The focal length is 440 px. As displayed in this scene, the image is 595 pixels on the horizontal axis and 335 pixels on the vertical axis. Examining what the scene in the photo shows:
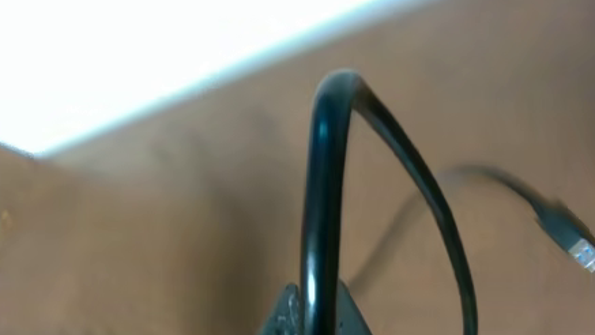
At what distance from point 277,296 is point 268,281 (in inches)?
0.69

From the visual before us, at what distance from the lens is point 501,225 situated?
277 mm

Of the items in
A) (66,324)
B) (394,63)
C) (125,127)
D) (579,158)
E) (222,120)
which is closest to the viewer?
(579,158)

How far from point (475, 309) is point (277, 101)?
11.07 inches

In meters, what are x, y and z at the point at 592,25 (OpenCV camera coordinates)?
(0.192, -0.093, 0.283)

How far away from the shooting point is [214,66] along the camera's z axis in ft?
1.852

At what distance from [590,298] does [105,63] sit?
1.961ft

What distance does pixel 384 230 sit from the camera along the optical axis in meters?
0.329

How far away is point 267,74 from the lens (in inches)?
19.10

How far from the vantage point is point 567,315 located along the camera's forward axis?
0.240m

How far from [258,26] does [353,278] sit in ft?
1.091

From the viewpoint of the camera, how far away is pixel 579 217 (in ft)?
0.825

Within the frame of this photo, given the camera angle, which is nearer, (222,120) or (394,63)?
(394,63)

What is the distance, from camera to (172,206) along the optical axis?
1.694 feet

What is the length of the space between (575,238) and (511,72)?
0.124m

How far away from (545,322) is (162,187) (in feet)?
1.417

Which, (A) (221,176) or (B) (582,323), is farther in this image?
(A) (221,176)

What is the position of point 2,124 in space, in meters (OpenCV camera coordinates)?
(-0.528, -0.077, 0.790)

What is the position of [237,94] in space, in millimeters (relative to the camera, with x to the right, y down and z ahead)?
(-69, -84, 508)

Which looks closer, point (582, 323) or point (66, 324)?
point (582, 323)

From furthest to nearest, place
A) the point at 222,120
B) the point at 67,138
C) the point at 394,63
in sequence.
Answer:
the point at 67,138, the point at 222,120, the point at 394,63

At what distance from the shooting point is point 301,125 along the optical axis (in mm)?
424

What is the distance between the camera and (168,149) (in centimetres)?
56.5
